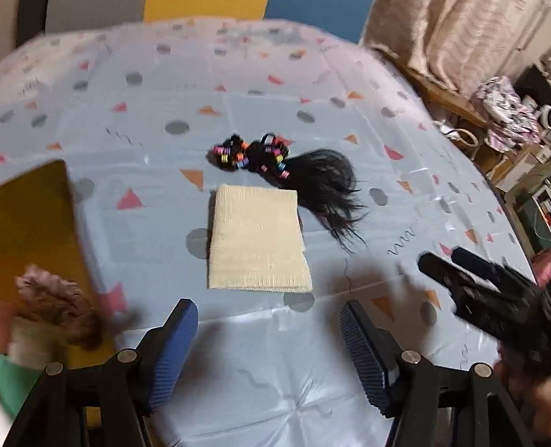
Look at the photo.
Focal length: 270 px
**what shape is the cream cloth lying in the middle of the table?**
it's roughly a square with slightly slanted sides.

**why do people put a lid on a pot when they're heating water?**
it traps the heat so the water boils faster.

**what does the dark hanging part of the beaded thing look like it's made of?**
it looks like a bunch of fine black threads or hair-like strands.

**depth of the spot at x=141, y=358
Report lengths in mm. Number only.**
70

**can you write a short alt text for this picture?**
a gripper's dark fingers reach over a table with a patterned cover, near a flat piece of fabric and a dark tasselled item.

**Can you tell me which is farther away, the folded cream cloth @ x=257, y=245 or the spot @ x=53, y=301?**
folded cream cloth

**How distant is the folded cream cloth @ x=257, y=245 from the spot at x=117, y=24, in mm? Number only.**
854

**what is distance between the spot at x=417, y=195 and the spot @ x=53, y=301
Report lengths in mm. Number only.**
466

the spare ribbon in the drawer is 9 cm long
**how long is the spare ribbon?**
9 cm

